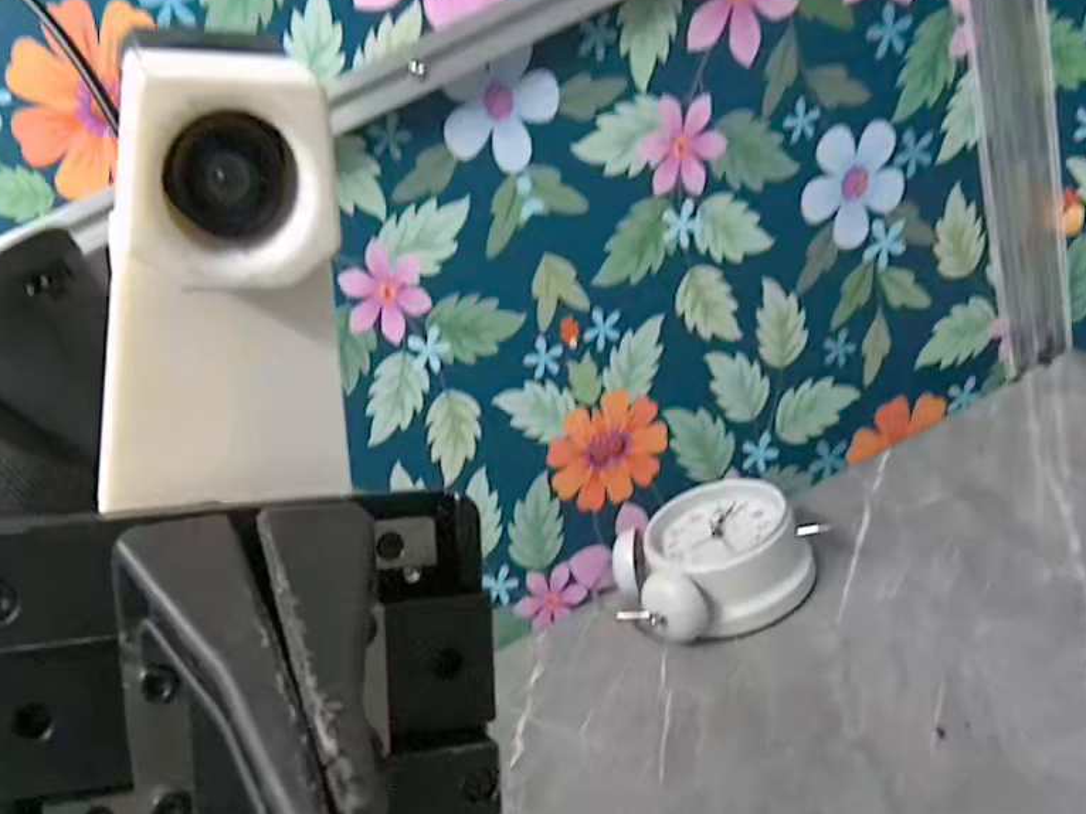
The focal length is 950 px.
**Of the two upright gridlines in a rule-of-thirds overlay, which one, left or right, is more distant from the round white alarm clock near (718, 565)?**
left

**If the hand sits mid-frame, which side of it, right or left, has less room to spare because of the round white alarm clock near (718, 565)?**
right

